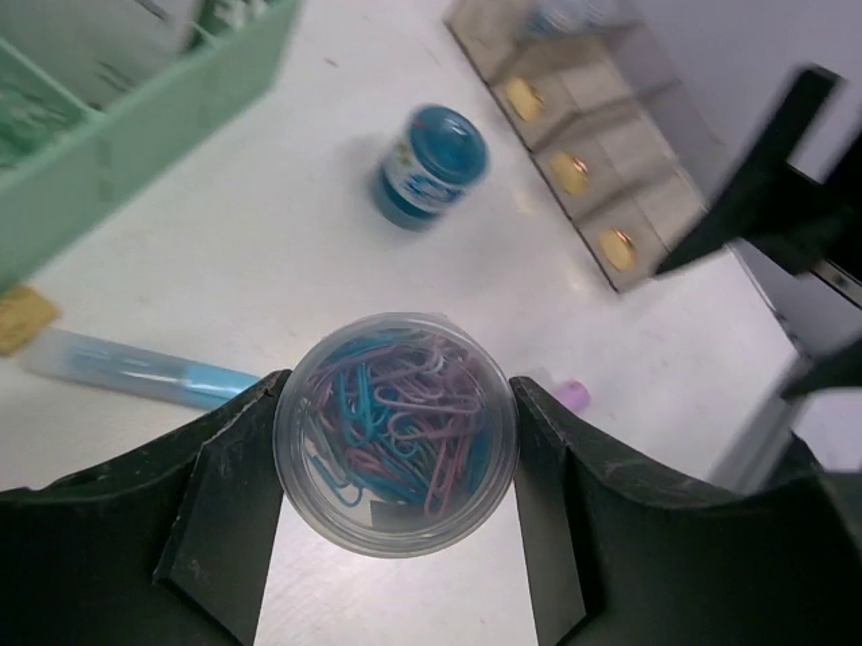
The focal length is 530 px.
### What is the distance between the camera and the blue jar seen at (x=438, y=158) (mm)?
352 mm

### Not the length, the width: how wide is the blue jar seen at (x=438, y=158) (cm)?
5.8 cm

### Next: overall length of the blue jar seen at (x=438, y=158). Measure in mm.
89 mm

